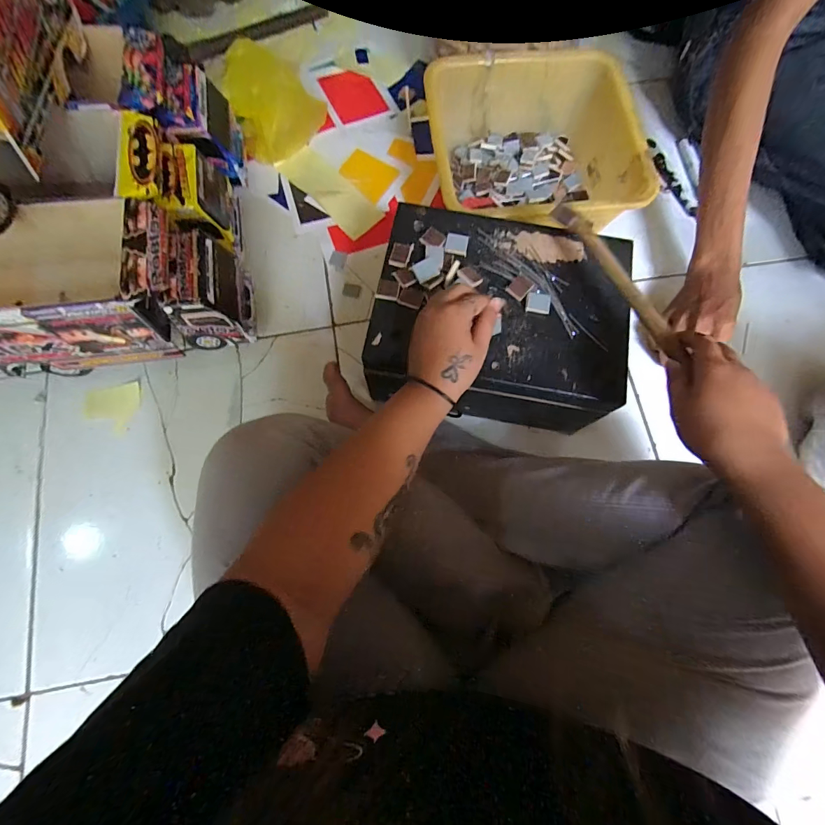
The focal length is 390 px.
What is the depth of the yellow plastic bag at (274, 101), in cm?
59.2
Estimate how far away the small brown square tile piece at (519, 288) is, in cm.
43.1
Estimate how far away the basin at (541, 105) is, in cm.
56.5
